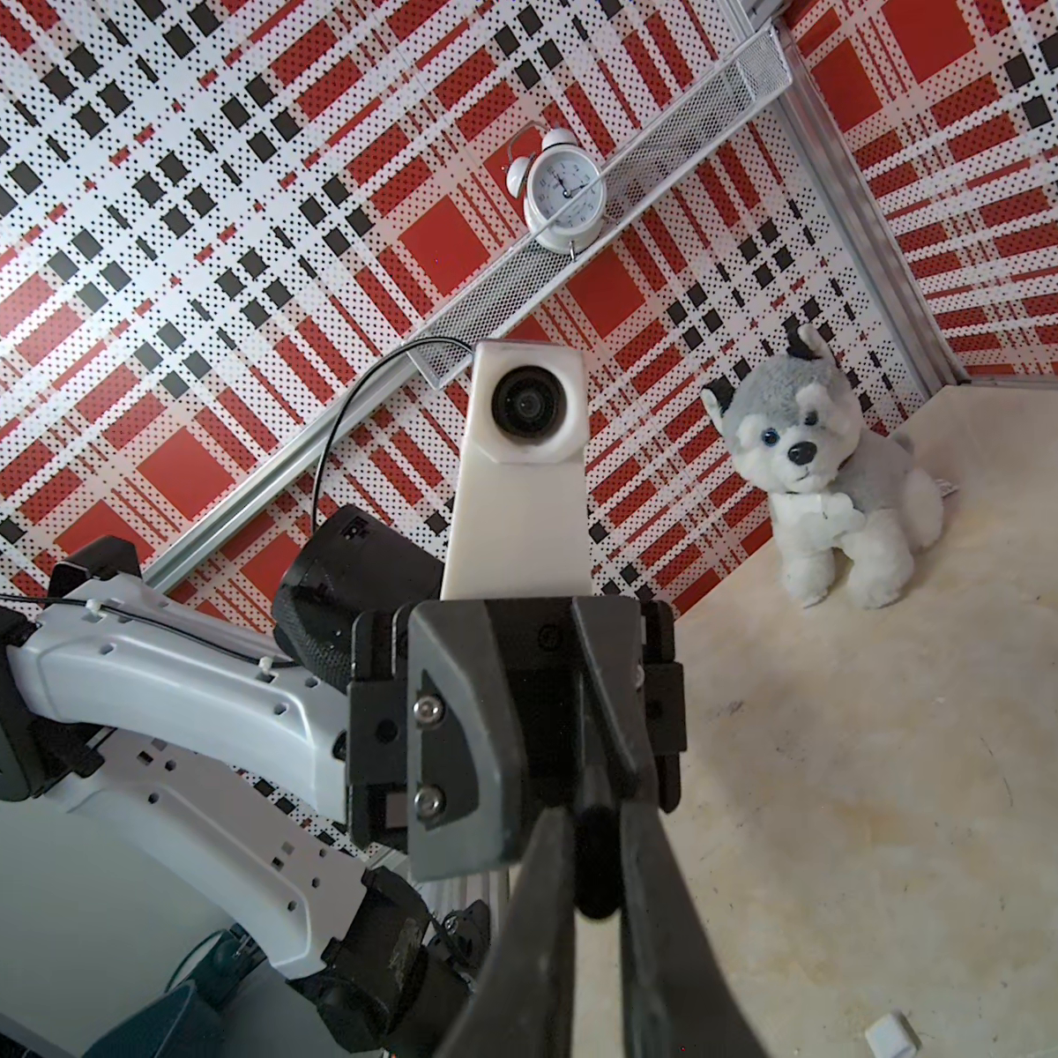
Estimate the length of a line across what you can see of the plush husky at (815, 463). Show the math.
True size ≈ 22.0 cm
Endpoints: (755, 368), (899, 595)
Apparent size = √((899 − 755)² + (595 − 368)²) = 269 px
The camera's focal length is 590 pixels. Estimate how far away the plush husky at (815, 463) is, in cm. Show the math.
Depth = focal length × true size / apparent size = 590 × 22.0 / 269 = 48.3 cm
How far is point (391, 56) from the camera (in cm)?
59.3
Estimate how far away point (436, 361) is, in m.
0.664
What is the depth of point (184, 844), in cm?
35.9
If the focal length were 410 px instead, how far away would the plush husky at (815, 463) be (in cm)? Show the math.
Depth = focal length × true size / apparent size = 410 × 22.0 / 269 = 33.5 cm
